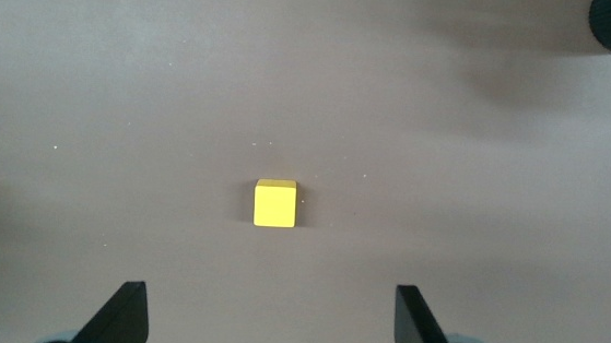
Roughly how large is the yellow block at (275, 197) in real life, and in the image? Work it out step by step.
Actual span ≈ 5.6 cm
Opposite edges: (274, 227), (276, 181)
Apparent span = √((276 - 274)² + (227 - 181)²) = 46 px
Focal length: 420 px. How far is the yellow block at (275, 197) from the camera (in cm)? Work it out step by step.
Distance = focal length · actual span / apparent span = 420 · 5.6 / 46 = 51.1 cm
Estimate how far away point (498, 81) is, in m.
0.549
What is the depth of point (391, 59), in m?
0.549
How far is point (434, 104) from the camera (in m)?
0.553
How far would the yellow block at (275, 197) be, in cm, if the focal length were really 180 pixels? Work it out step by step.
Distance = focal length · actual span / apparent span = 180 · 5.6 / 46 = 21.9 cm
